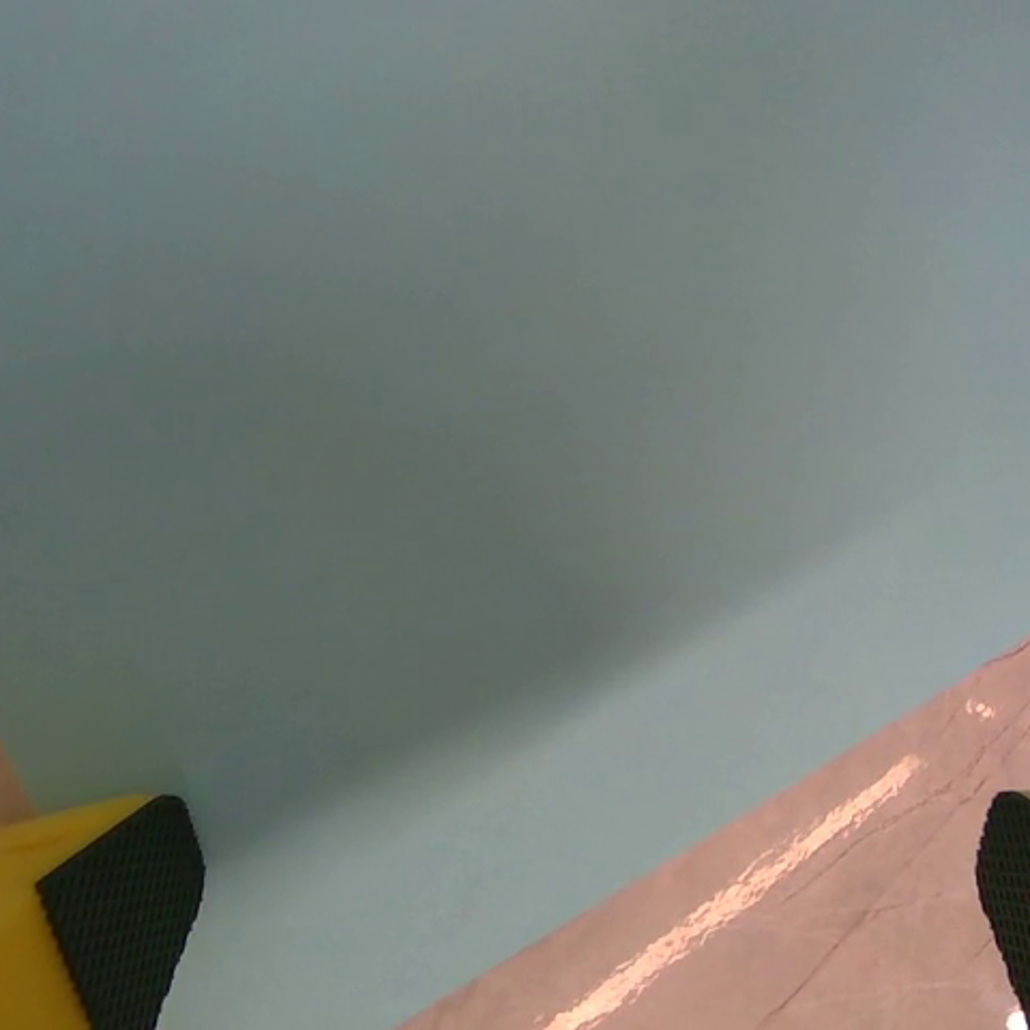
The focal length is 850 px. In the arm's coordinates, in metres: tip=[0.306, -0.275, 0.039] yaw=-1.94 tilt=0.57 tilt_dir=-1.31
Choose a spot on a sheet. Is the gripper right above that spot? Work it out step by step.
Sheet: at (548, 387)
Where the gripper would land: (513, 770)
Error right in the picture ≈ 0.005 m
Error up in the picture ≈ 0.049 m
Picture right, in the arm's axes = (cos(yaw), sin(yaw)) = (cos(-1.94), sin(-1.94)) = (-0.361, -0.933)
Picture up, in the arm's axes = (-sin(yaw), cos(yaw)) = (0.933, -0.361)
Move = error right * picture right + error up * picture up = 0.005 * (-0.361, -0.933) + 0.049 * (0.933, -0.361) = (0.044, -0.022) m
Target = tip + move = (0.306, -0.275) + (0.044, -0.022) = (0.350, -0.297) m
Distance to move = sqrt(0.044^2 + (-0.022)^2) = 0.049 m
Lined up (within 0.02 m)? 0.049 >= 0.02, so no
